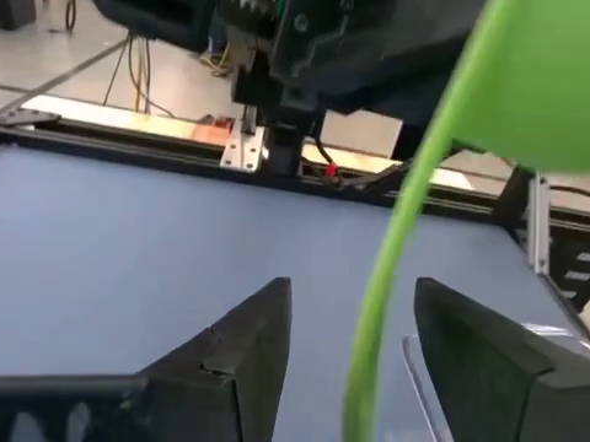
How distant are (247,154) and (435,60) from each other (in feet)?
1.64

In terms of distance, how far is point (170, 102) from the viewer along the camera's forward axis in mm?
2768

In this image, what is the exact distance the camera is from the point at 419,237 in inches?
21.07

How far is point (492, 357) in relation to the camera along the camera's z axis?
6.6cm

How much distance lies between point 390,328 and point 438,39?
0.33m

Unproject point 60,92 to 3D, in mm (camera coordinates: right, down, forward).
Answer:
(-1578, -868, 2774)

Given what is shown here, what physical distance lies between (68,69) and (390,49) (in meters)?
3.65

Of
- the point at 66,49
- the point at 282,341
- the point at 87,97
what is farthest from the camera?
the point at 66,49

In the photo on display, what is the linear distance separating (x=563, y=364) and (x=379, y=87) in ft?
0.33

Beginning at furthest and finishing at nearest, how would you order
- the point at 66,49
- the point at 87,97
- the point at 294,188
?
1. the point at 66,49
2. the point at 87,97
3. the point at 294,188

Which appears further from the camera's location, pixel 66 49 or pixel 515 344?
pixel 66 49

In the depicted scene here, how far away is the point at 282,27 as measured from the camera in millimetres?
132

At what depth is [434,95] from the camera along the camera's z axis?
0.13 metres

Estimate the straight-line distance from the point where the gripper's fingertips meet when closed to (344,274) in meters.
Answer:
0.34

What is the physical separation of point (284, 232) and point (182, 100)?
2.63m

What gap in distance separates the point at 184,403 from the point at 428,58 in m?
0.10

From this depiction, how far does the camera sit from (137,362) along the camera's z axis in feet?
1.03

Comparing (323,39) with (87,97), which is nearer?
(323,39)

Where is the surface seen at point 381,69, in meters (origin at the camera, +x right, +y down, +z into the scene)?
(0.026, -0.046, 0.120)

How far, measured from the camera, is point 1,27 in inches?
140.66

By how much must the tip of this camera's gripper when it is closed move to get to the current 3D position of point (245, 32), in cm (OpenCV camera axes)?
(-3.5, -9.0, 4.0)

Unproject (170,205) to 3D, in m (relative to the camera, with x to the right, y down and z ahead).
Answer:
(-0.150, -0.018, 0.492)

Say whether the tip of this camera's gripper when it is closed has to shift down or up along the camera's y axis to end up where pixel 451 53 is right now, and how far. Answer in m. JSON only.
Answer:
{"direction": "up", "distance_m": 0.065}

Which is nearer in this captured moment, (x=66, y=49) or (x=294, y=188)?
(x=294, y=188)

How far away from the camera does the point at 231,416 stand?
0.191 feet

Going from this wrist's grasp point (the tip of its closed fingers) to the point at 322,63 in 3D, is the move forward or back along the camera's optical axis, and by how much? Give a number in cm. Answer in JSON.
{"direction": "forward", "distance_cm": 2.4}

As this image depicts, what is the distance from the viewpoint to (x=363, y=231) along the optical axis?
52.2cm
